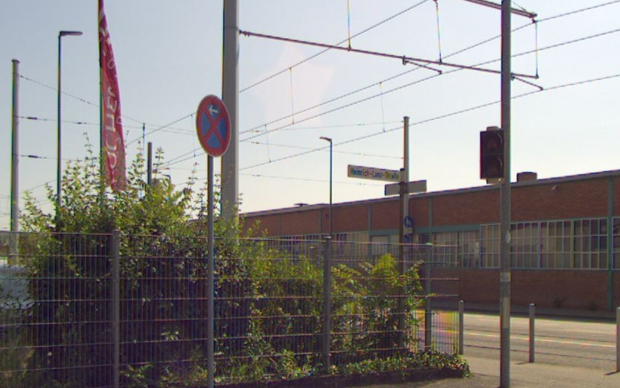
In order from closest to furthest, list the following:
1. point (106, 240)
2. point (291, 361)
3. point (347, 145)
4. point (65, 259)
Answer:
point (106, 240) → point (65, 259) → point (291, 361) → point (347, 145)

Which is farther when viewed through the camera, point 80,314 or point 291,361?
point 291,361

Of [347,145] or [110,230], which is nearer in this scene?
[110,230]

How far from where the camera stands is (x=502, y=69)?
904 centimetres

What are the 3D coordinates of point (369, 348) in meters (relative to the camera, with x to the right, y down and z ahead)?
(0.68, 1.72, 8.53)

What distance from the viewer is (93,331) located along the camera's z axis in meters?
7.13

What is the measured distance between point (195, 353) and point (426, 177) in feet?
104

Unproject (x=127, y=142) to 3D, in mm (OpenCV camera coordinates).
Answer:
(-1929, -522, 7618)

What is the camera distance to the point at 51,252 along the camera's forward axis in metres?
7.35

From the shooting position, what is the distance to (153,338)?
7.42 meters

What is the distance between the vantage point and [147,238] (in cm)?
753

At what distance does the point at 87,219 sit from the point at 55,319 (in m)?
1.08

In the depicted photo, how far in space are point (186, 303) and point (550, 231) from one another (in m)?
27.4

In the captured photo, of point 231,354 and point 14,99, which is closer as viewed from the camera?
point 231,354

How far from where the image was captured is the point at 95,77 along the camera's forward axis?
16593 millimetres

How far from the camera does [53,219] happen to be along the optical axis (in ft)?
25.2

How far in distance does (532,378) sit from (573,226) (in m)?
25.2

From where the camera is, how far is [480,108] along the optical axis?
29.1 feet

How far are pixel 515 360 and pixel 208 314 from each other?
393 centimetres

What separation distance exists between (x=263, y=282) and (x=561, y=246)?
84.5 feet

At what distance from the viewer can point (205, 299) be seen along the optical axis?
7.95 metres

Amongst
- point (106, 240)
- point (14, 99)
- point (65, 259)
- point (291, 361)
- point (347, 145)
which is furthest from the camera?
point (14, 99)

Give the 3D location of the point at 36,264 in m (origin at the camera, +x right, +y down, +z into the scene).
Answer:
(-3.06, 0.74, 7.85)
